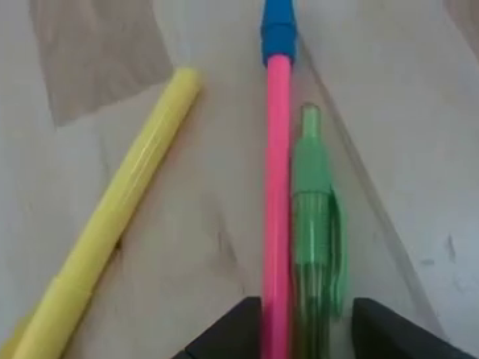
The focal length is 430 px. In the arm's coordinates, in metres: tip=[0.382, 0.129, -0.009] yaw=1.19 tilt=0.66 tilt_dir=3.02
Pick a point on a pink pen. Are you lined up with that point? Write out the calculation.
Pink pen: pixel (275, 225)
Where the gripper would land if lowered straight down: (309, 312)
Gap right in the image ≈ -0.008 m
Gap up in the image ≈ 0.024 m
Image right, in the arm's axes = (cos(yaw), sin(yaw)) = (cos(1.19), sin(1.19)) = (0.372, 0.928)
Image up, in the arm's axes = (-sin(yaw), cos(yaw)) = (-0.928, 0.372)
Move = gap right · image right + gap up · image up = -0.008 · (0.372, 0.928) + 0.024 · (-0.928, 0.372) = (-0.025, 0.002) m
Goal = tip + move = (0.382, 0.129) + (-0.025, 0.002) = (0.357, 0.131) m
Distance to move = √((-0.025)² + 0.002²) = 0.025 m
Lined up (within 0.02 m)? 0.025 ≥ 0.02, so no
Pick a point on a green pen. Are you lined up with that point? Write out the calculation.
Green pen: pixel (313, 250)
Where the gripper would land if lowered straight down: (309, 312)
Gap right in the image ≈ 0.002 m
Gap up in the image ≈ 0.016 m
Image right, in the arm's axes = (cos(yaw), sin(yaw)) = (cos(1.19), sin(1.19)) = (0.372, 0.928)
Image up, in the arm's axes = (-sin(yaw), cos(yaw)) = (-0.928, 0.372)
Move = gap right · image right + gap up · image up = 0.002 · (0.372, 0.928) + 0.016 · (-0.928, 0.372) = (-0.014, 0.008) m
Goal = tip + move = (0.382, 0.129) + (-0.014, 0.008) = (0.368, 0.137) m
Distance to move = √((-0.014)² + 0.008²) = 0.016 m
Lined up (within 0.02 m)? 0.016 < 0.02, so yes
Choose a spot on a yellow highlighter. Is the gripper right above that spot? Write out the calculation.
Yellow highlighter: pixel (96, 250)
Where the gripper would land if lowered straight down: (309, 312)
Gap right in the image ≈ -0.062 m
Gap up in the image ≈ 0.019 m
Image right, in the arm's axes = (cos(yaw), sin(yaw)) = (cos(1.19), sin(1.19)) = (0.372, 0.928)
Image up, in the arm's axes = (-sin(yaw), cos(yaw)) = (-0.928, 0.372)
Move = gap right · image right + gap up · image up = -0.062 · (0.372, 0.928) + 0.019 · (-0.928, 0.372) = (-0.041, -0.050) m
Goal = tip + move = (0.382, 0.129) + (-0.041, -0.050) = (0.341, 0.079) m
Distance to move = √((-0.041)² + (-0.050)²) = 0.065 m
Lined up (within 0.02 m)? 0.065 ≥ 0.02, so no
